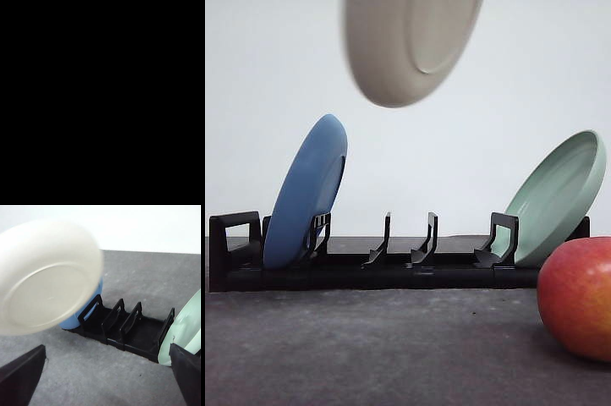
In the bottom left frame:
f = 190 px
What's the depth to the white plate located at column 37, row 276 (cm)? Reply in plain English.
The range from the camera to the white plate located at column 37, row 276 is 28.0 cm.

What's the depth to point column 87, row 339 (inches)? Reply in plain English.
The camera is separated from point column 87, row 339 by 21.6 in.

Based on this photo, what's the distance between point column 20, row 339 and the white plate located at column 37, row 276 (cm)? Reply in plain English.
In the real scene, point column 20, row 339 and the white plate located at column 37, row 276 are separated by 42.7 cm, point to point.

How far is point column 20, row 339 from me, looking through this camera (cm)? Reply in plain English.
Relative to the camera, point column 20, row 339 sits at a depth of 63.9 cm.

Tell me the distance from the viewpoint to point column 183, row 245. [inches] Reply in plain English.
Relative to the camera, point column 183, row 245 sits at a depth of 28.0 in.

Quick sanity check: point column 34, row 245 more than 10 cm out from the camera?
yes

